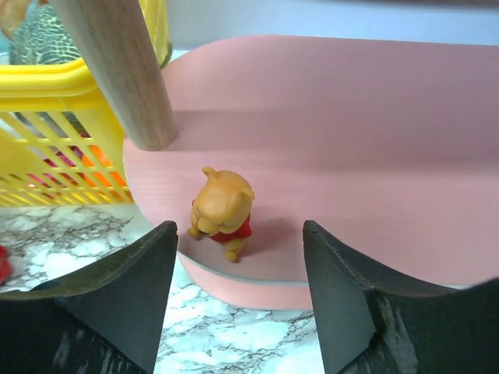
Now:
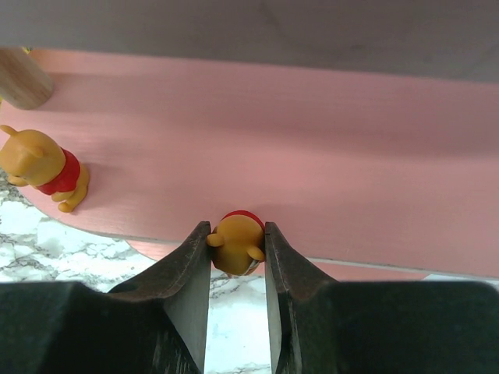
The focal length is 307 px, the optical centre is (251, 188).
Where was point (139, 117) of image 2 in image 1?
[279, 152]
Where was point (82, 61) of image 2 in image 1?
[202, 97]
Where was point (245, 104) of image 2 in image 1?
[383, 135]
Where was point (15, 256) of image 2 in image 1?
hidden
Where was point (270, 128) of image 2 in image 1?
[415, 157]
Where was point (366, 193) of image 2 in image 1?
out of view
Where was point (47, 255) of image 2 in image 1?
hidden
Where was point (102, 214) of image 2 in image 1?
[269, 260]
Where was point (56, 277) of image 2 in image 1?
hidden
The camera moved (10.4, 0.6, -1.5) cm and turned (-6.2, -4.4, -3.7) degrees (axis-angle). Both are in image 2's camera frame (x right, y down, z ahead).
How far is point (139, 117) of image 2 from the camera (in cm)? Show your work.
In image 1: (279, 152)
Lens distortion: small
Without the rotation = (279, 152) rotated by (6.2, 4.4, 3.7) degrees = (307, 120)
Shift in x = 307 − 139 = 168 px
Pixels from centre = 307 − 251 = 56 px
Depth = (focal length × move right − pixels from centre × move ahead) ÷ shift = (307 × 10.4 − 56 × (-1.5)) ÷ 168 = (3192.8 − (-84)) ÷ 168 = 3276.8 ÷ 168 = 19.5 cm
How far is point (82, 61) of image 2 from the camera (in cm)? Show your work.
In image 1: (202, 97)
Lens distortion: small
Without the rotation = (202, 97) rotated by (6.2, 4.4, 3.7) degrees = (232, 58)
Shift in x = 232 − 82 = 150 px
Pixels from centre = 232 − 251 = -19 px
Depth = (focal length × move right − pixels from centre × move ahead) ÷ shift = (307 × 10.4 − (-19) × (-1.5)) ÷ 150 = (3192.8 − 28.5) ÷ 150 = 3164.3 ÷ 150 = 21.1 cm
